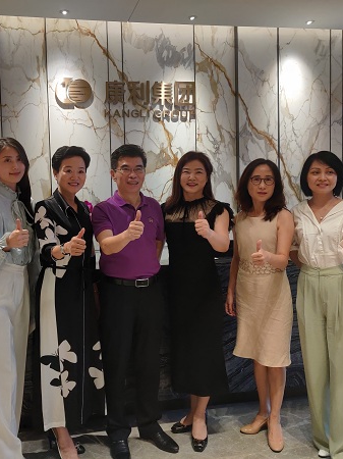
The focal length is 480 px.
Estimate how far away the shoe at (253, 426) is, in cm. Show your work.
Opposite edges: (244, 434), (267, 417)
Physical size across the view ~ 17.0 cm
Size in the image = sqrt((267 - 244)**2 + (434 - 417)**2) = 29 px
Distance = focal length * physical size / size in the image = 480 * 17.0 / 29 = 281.4 cm
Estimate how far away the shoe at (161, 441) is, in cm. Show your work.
Opposite edges: (139, 431), (178, 452)
Physical size across the view ~ 25.5 cm
Size in the image = sqrt((178 - 139)**2 + (452 - 431)**2) = 44 px
Distance = focal length * physical size / size in the image = 480 * 25.5 / 44 = 278.2 cm
